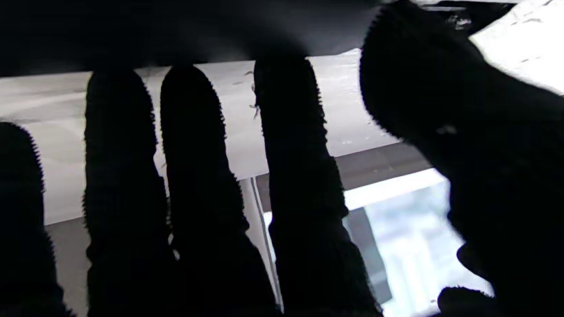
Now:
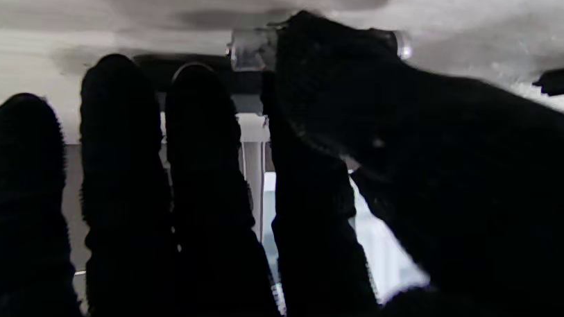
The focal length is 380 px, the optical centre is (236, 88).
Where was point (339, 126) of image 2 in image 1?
on the gripper
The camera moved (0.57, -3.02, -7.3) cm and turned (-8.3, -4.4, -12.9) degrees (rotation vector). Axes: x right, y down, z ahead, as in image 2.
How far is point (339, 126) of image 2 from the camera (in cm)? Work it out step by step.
Match in image 1: it moves with the camera, so can't triangulate
Estimated depth ≈ 6.1 cm
